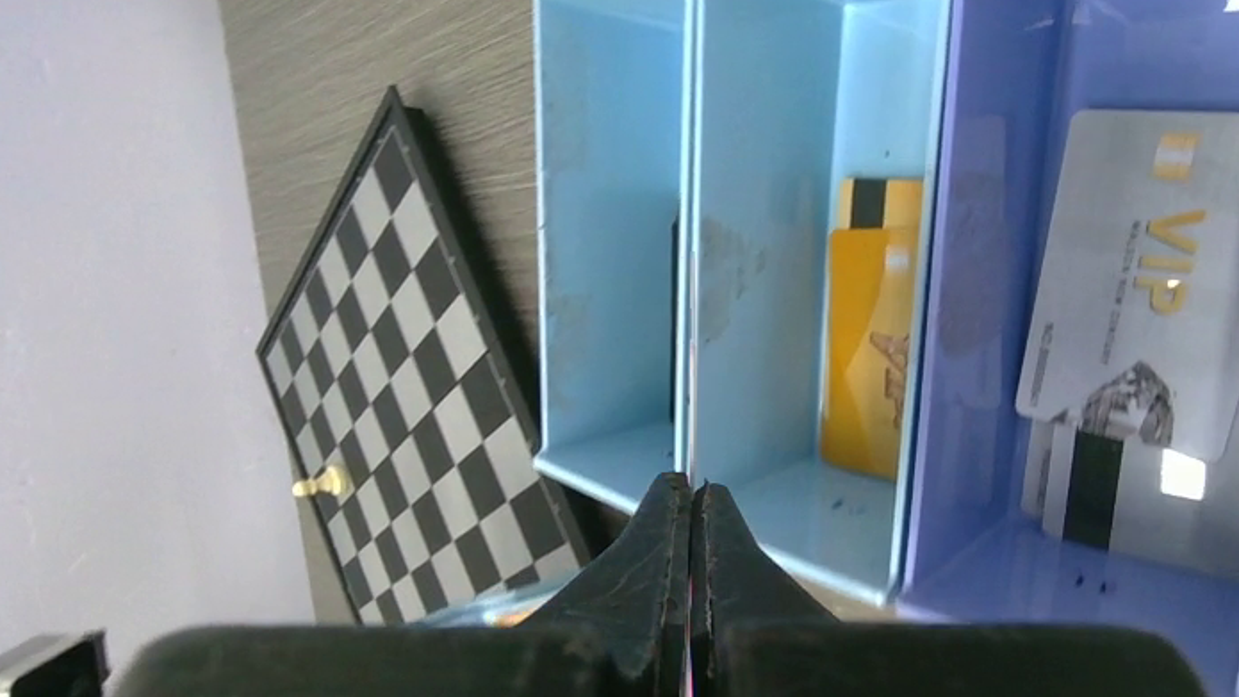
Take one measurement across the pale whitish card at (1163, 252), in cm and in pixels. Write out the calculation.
Actual size ≈ 8.5 cm
Endpoints: (1120, 437), (1197, 113)
Size in the image = √((1197 - 1120)² + (437 - 113)²) = 333 px
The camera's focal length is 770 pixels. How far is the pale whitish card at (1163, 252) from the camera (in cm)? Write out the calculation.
Distance from the camera = focal length · actual size / size in the image = 770 · 8.5 / 333 = 19.7 cm
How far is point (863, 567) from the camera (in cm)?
21.2
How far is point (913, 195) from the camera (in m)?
0.245
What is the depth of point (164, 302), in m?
0.651
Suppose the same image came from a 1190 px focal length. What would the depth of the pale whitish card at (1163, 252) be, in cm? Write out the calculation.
Distance from the camera = focal length · actual size / size in the image = 1190 · 8.5 / 333 = 30.4 cm
